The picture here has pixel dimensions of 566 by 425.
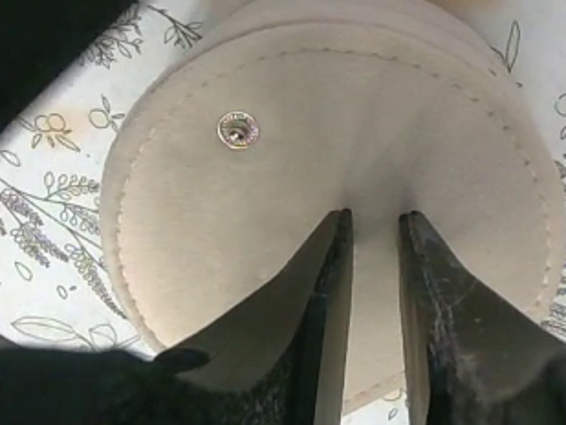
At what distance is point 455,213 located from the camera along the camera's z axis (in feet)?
0.478

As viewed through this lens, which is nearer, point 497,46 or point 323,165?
point 323,165

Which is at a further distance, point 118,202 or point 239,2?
point 239,2

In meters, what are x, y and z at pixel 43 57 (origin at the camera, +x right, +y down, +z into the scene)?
(-0.031, -0.020, 0.097)

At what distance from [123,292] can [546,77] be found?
11.7cm

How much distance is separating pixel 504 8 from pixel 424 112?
58mm

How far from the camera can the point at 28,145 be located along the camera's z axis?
0.216m

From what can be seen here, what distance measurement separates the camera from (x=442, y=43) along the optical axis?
136mm

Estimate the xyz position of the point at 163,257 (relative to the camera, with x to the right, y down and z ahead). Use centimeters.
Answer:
(-2.5, 0.9, 16.1)

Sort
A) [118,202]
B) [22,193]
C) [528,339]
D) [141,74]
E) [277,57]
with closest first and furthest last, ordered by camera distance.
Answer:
1. [528,339]
2. [277,57]
3. [118,202]
4. [141,74]
5. [22,193]

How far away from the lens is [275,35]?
0.134 metres

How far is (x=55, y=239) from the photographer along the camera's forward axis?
0.227m

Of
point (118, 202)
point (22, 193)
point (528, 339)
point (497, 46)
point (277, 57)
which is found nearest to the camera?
point (528, 339)

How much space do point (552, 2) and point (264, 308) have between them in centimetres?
12.3

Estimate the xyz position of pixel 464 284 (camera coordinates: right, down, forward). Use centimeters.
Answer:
(2.5, 1.0, 10.0)

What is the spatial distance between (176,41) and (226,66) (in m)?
0.062

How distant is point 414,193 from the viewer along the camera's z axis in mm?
145

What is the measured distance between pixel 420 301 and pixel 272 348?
1.11 inches

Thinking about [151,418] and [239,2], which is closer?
[151,418]

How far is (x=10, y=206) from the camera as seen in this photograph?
0.225 m

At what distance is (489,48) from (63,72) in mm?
110

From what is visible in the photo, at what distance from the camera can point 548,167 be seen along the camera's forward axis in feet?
0.454

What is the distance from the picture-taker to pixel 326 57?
0.134 metres
